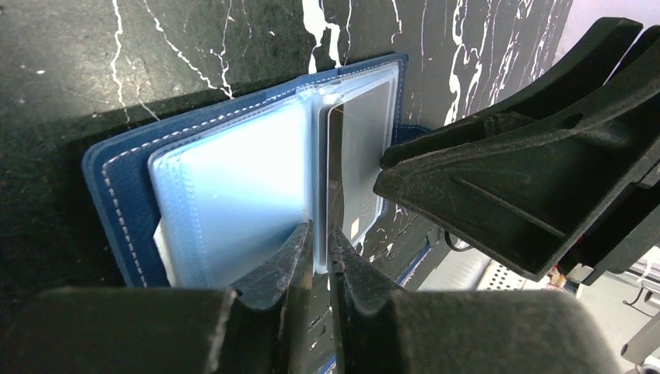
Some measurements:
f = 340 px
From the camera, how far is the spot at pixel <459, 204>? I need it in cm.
~15.0 centimeters
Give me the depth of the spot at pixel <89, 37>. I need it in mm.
~77 millimeters
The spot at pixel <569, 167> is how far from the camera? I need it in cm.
~12.8 centimeters
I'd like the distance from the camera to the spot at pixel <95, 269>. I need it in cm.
~9.7 centimeters
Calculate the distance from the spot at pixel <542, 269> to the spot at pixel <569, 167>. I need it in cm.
~4.3 centimeters
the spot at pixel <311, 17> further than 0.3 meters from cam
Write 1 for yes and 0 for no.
0
